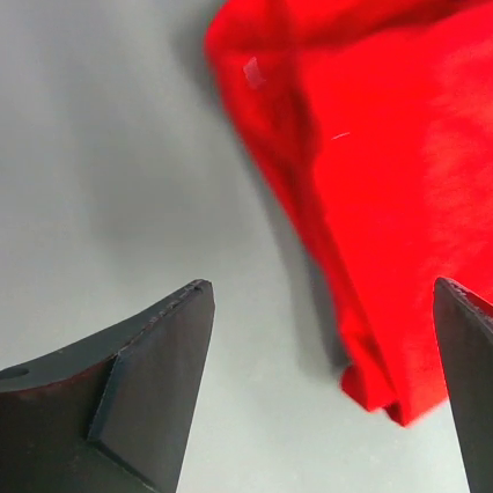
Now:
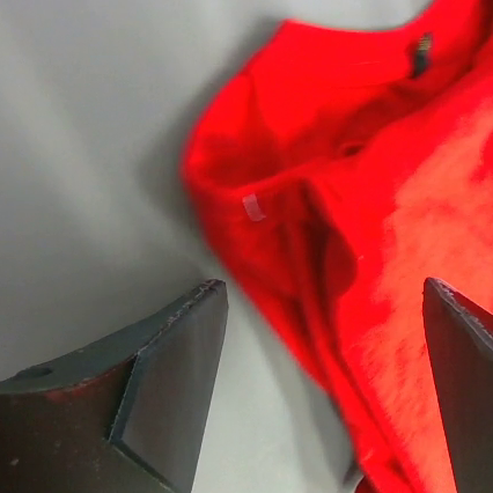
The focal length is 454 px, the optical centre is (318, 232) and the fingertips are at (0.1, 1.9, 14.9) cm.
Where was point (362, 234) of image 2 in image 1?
[343, 120]
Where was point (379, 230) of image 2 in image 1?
[367, 122]
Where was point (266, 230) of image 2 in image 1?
[265, 100]
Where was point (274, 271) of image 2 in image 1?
[275, 136]
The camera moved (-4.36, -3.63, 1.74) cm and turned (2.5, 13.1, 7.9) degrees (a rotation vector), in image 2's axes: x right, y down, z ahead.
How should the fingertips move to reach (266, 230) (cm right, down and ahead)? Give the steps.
Same point in image 1: (265, 100)
Lens distortion: small
With the camera's turn undone = (265, 100) rotated by (-2.5, -13.1, -7.9) degrees = (139, 130)
Parallax in x = 139 - 266 = -127 px
Pixels from centre = 139 - 318 = -179 px
Depth = (focal length * move right - pixels from centre * move ahead) / parallax = (454 * (-4.36) - (-179) * 1.74) / (-127) = (-1979.44 - (-311.46)) / (-127) = -1667.98 / (-127) = 13.1 cm
Right of the camera = (x - centre x) * depth / focal length = (266 - 318) * 13.1 / 454 = -1.5 cm
Down from the camera = (y - centre y) * depth / focal length = (230 - 232) * 13.1 / 454 = -0.1 cm
From the fingertips = (right, down, depth) - fingertips = (-1.5, -0.1, 13.1) - (0.1, 1.9, 14.9) = (-1.6, -2.0, -1.8) cm
Between the fingers? no
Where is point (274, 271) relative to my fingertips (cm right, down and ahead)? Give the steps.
Same point in image 1: (275, 136)
Lens distortion: small
With the camera's turn undone = (275, 136) rotated by (-2.5, -13.1, -7.9) degrees = (155, 167)
Parallax in x = 155 - 274 = -119 px
Pixels from centre = 155 - 318 = -163 px
Depth = (focal length * move right - pixels from centre * move ahead) / parallax = (454 * (-4.36) - (-163) * 1.74) / (-119) = (-1979.44 - (-283.62)) / (-119) = -1695.82 / (-119) = 14.3 cm
Right of the camera = (x - centre x) * depth / focal length = (274 - 318) * 14.3 / 454 = -1.4 cm
Down from the camera = (y - centre y) * depth / focal length = (271 - 232) * 14.3 / 454 = 1.2 cm
From the fingertips = (right, down, depth) - fingertips = (-1.4, 1.2, 14.3) - (0.1, 1.9, 14.9) = (-1.5, -0.7, -0.6) cm
Between the fingers? yes
